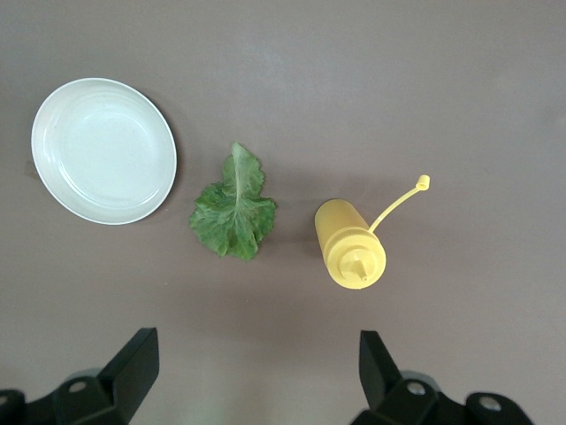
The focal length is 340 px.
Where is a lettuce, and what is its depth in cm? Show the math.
Location: (234, 207)
Edge pixels: (211, 249), (262, 171)
Apparent span = √((262 − 211)² + (249 − 171)²) = 93 px
True span ≈ 13.9 cm
Depth = focal length × true span ÷ apparent span = 340 × 13.9 ÷ 93 = 50.8 cm
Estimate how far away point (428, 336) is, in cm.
56.1
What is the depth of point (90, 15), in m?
0.443
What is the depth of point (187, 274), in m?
0.537
